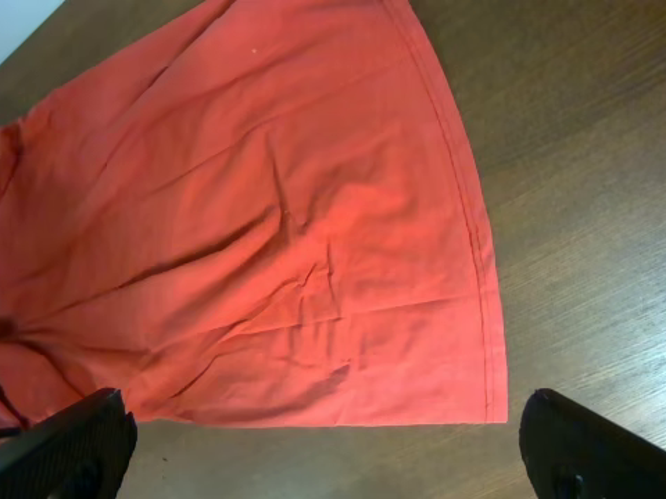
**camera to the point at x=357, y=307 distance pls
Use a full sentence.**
As far as I can tell, the point at x=357, y=307 is 41.5cm from the camera.

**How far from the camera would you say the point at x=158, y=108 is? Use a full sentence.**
The distance between the lens and the point at x=158, y=108 is 44.2cm.

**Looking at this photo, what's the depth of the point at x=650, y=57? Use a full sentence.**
The distance from the camera to the point at x=650, y=57 comes out to 35.5cm.

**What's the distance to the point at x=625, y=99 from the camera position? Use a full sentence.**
The camera sees the point at x=625, y=99 at a depth of 36.1cm.

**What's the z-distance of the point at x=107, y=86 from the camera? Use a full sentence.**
The point at x=107, y=86 has a depth from the camera of 46.0cm.

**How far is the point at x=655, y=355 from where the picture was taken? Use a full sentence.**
The z-distance from the camera to the point at x=655, y=355 is 37.1cm.

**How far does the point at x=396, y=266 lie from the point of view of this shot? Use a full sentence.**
The distance between the lens and the point at x=396, y=266 is 40.8cm.

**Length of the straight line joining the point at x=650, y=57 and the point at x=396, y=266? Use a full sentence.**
The Euclidean distance from the point at x=650, y=57 to the point at x=396, y=266 measures 26.1cm.

